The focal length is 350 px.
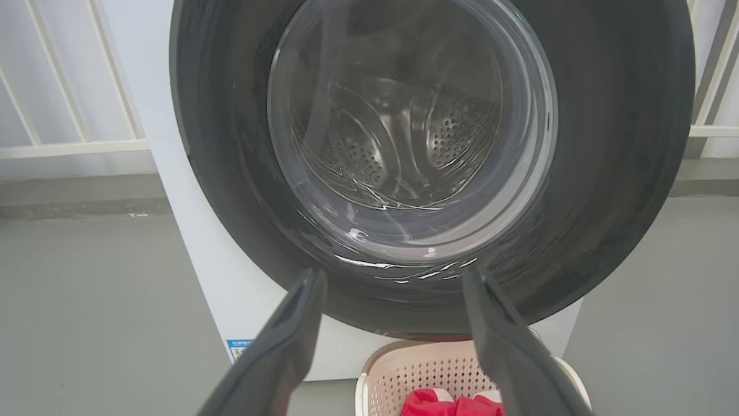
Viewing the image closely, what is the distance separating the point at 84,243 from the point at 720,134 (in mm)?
2154

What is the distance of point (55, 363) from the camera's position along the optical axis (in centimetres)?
65.6

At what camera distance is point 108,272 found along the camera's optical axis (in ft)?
2.954

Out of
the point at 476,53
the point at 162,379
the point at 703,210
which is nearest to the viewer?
the point at 476,53

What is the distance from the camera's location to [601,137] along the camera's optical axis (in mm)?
384

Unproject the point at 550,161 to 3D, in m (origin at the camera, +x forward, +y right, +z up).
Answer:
(0.427, 0.225, 0.058)

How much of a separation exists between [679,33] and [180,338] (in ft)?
2.941

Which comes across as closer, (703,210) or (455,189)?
(455,189)

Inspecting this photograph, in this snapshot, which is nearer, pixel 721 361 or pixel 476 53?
pixel 476 53

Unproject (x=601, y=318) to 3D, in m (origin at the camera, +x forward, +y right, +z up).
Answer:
(0.768, 0.552, -0.261)

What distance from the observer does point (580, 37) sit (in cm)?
35.7

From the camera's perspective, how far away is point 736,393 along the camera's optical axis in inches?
22.88

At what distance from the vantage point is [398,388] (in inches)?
21.04

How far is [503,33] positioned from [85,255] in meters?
1.117

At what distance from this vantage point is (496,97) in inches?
17.05

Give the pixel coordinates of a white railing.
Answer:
(40, 140)

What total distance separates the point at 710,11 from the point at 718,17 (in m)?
0.038

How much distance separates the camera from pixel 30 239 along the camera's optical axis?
1.025 metres
